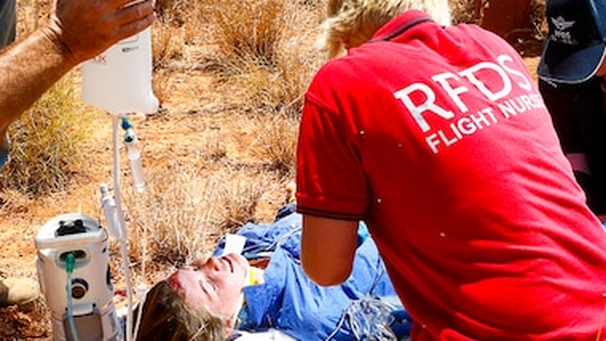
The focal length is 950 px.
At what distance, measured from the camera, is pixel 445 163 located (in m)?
1.87

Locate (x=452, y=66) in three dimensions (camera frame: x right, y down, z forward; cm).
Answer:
(30, -21, 195)

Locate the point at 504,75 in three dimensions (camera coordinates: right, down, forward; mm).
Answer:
(417, -198, 1995)

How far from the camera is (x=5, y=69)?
5.26ft

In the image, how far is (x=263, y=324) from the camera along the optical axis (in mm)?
2955

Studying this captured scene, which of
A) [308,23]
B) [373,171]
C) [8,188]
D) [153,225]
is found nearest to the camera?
[373,171]

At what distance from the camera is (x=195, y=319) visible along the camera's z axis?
2.75 m

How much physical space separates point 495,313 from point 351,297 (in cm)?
113

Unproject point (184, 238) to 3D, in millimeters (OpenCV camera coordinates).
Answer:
(-414, 234, 3314)

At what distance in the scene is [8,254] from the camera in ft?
11.4

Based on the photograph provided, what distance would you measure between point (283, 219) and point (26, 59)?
1996 mm

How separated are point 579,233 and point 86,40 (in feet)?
3.43

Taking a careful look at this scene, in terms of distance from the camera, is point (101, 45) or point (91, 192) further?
point (91, 192)

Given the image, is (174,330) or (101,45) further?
(174,330)

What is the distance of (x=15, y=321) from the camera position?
9.85 feet

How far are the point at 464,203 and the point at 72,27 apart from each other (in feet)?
2.68

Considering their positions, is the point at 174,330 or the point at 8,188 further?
the point at 8,188

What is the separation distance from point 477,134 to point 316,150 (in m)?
0.32

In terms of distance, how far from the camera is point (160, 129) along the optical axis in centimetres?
467

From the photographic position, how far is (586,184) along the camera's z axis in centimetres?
348

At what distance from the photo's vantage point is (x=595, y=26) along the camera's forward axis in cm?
283

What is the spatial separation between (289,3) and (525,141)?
397cm

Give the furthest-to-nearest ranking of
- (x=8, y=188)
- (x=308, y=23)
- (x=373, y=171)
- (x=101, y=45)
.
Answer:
(x=308, y=23) > (x=8, y=188) > (x=373, y=171) > (x=101, y=45)
